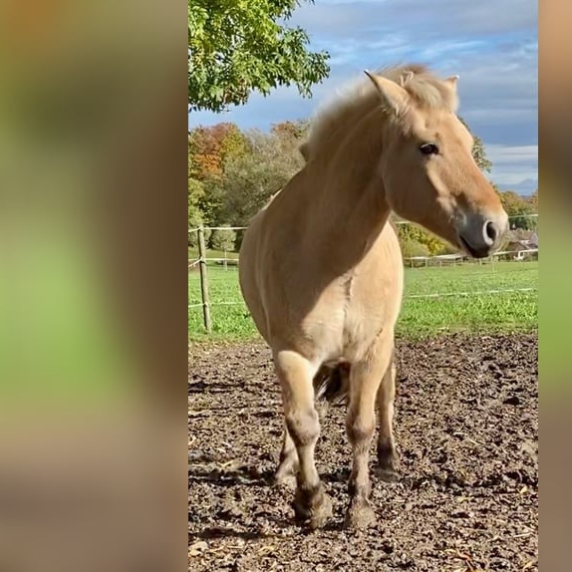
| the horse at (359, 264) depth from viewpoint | 4016 millimeters |
